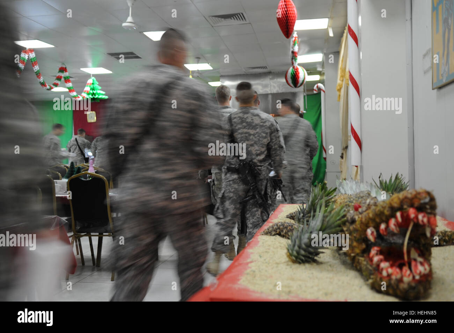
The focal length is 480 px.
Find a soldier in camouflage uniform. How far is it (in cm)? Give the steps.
Pixel: (162, 171)
Edges: (140, 299), (171, 29)
Size in the image = sqrt((171 - 140)^2 + (299 - 29)^2) = 272 px
Physical size ≈ 160.0 cm
Distance from the camera = focal length * physical size / size in the image = 480 * 160.0 / 272 = 282.4 cm
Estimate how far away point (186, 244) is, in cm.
283.9
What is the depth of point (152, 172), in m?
2.78
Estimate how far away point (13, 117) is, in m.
1.97
